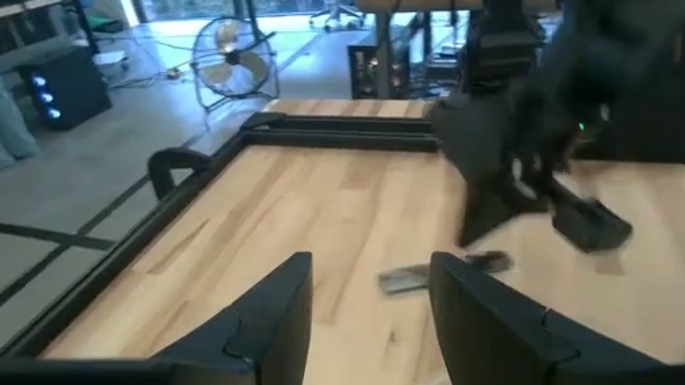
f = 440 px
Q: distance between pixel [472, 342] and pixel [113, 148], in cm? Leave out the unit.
324.3

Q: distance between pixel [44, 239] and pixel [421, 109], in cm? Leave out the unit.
209.1

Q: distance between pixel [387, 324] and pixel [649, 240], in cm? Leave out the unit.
27.3

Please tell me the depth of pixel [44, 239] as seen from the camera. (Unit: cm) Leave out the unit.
207.6

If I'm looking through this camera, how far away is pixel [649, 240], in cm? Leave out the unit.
42.5

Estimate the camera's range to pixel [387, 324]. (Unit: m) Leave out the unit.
0.374

